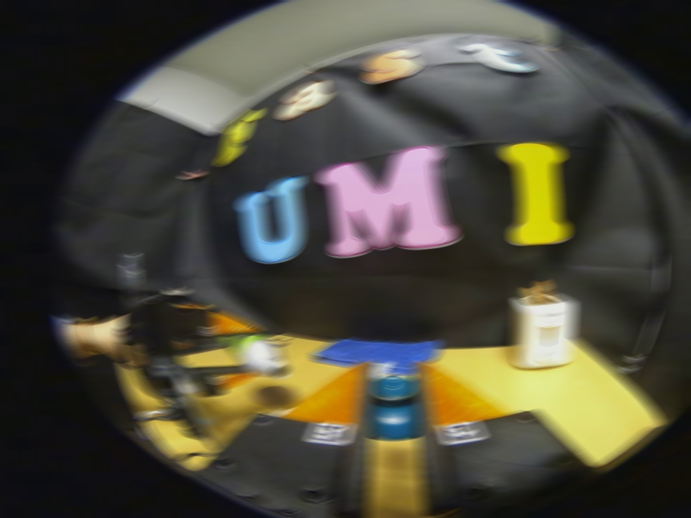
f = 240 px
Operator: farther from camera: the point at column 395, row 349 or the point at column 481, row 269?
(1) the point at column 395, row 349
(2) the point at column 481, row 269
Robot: 1
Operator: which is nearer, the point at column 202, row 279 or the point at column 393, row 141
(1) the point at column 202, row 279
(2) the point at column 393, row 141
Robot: 2
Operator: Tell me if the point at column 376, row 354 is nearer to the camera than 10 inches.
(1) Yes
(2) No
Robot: 2
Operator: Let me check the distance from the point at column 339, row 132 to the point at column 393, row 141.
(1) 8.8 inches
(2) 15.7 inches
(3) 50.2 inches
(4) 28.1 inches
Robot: 1
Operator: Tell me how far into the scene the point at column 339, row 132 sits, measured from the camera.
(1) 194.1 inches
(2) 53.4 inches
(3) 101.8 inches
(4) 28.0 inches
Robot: 4
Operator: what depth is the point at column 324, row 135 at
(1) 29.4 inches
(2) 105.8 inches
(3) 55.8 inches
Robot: 1
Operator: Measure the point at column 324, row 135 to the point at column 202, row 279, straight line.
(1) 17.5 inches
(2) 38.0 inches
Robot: 2
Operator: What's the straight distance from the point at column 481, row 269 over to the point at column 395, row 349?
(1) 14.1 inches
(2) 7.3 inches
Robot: 1
